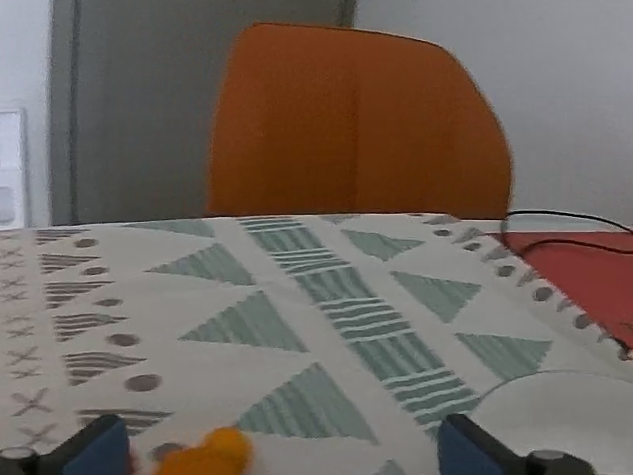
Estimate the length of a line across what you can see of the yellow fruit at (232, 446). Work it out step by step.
True size ~ 2.3 cm
Edges: (210, 431), (250, 458)
Size in pixels = sqrt((250 - 210)**2 + (458 - 431)**2) = 48 px
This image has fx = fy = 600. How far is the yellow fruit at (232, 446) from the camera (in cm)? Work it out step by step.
Distance = focal length * true size / size in pixels = 600 * 2.3 / 48 = 28.8 cm
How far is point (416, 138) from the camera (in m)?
0.856
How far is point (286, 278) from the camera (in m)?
0.454
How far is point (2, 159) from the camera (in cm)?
150.8
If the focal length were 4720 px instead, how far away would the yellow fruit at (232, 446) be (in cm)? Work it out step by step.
Distance = focal length * true size / size in pixels = 4720 * 2.3 / 48 = 226.2 cm
